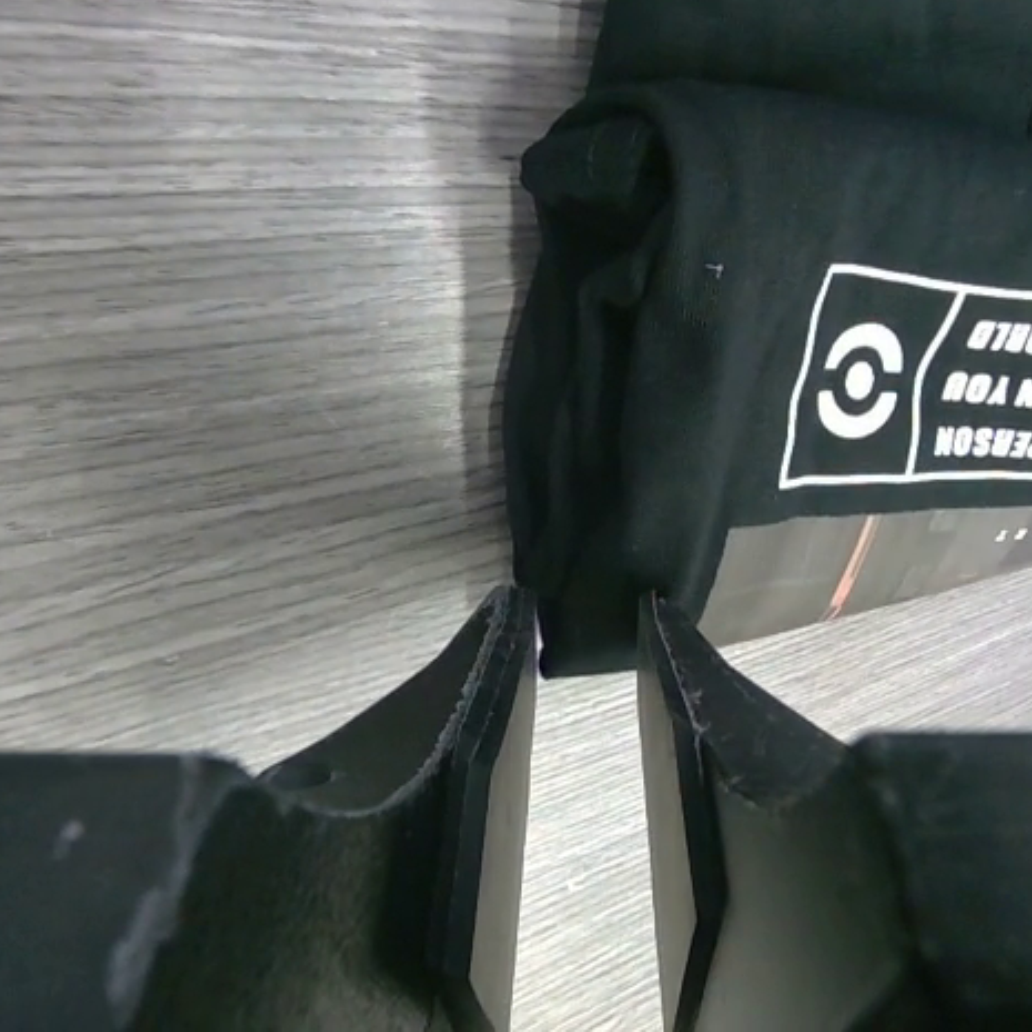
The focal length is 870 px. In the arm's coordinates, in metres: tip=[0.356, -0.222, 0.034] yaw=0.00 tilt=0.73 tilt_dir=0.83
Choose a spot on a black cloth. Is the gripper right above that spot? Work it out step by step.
Black cloth: at (731, 227)
Spot straight below the gripper: (584, 610)
Gap right in the picture ≈ 0.016 m
Gap up in the picture ≈ 0.063 m
Picture right, in the arm's axes = (cos(yaw), sin(yaw)) = (cos(0.00), sin(0.00)) = (1.000, 0.000)
Picture up, in the arm's axes = (-sin(yaw), cos(yaw)) = (0.000, 1.000)
Move = gap right × picture right + gap up × picture up = 0.016 × (1.000, 0.000) + 0.063 × (0.000, 1.000) = (0.016, 0.063) m
Target = tip + move = (0.356, -0.222) + (0.016, 0.063) = (0.372, -0.159) m
Distance to move = √(0.016² + 0.063²) = 0.065 m
Lined up (within 0.02 m)? 0.065 ≥ 0.02, so no
